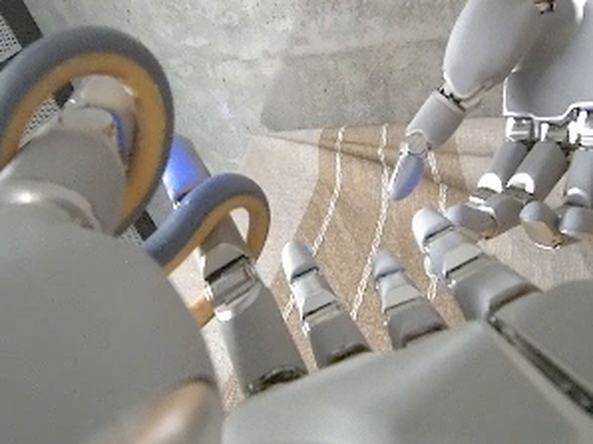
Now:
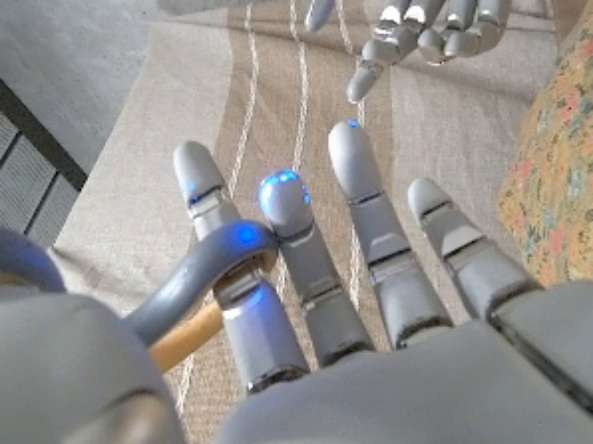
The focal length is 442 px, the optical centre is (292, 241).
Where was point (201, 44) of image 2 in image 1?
[292, 158]
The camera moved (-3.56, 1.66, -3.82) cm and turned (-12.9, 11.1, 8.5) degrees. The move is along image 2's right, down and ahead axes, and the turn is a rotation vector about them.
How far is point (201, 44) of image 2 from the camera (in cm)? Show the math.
Match in image 1: (292, 158)
Lens distortion: small, but non-square pixels can throw off triangulation
Depth ≈ 100.4 cm
